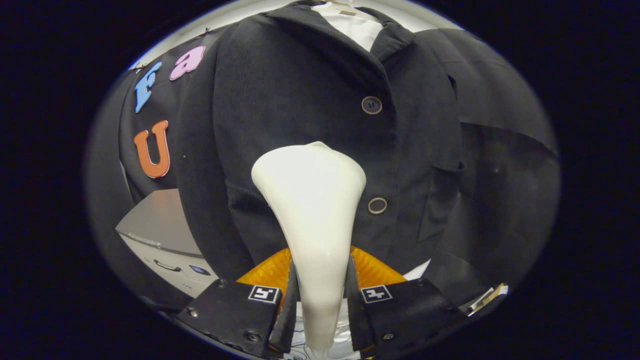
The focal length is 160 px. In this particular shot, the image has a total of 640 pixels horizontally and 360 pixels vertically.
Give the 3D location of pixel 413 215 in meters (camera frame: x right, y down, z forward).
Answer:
(0.120, 0.052, 0.190)

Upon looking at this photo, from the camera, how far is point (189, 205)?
12.6 cm

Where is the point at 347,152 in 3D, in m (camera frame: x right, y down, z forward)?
(0.021, -0.031, 0.147)

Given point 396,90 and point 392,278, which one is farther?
point 396,90

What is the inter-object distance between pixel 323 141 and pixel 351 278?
0.127 metres

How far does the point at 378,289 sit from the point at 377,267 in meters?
0.032

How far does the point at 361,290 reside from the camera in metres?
0.068

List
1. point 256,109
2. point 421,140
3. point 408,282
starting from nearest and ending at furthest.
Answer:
point 408,282, point 256,109, point 421,140

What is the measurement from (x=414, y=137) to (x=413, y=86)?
0.083 m

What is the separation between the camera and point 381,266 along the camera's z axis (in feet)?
0.313

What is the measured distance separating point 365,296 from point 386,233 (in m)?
0.124

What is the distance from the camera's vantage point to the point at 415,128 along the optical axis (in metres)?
0.160

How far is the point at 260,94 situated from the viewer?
0.121 m

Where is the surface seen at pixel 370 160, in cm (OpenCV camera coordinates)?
(4.5, -2.4, 15.2)

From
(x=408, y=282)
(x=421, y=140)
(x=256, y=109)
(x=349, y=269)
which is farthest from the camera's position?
(x=421, y=140)

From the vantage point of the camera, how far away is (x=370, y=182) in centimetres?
15.6

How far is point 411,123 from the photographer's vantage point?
0.516ft

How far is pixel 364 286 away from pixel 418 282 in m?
0.034

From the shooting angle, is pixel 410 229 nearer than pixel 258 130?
No

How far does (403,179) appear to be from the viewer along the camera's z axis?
170mm

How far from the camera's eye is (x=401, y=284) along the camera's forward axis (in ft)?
0.211

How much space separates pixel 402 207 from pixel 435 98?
18.5cm
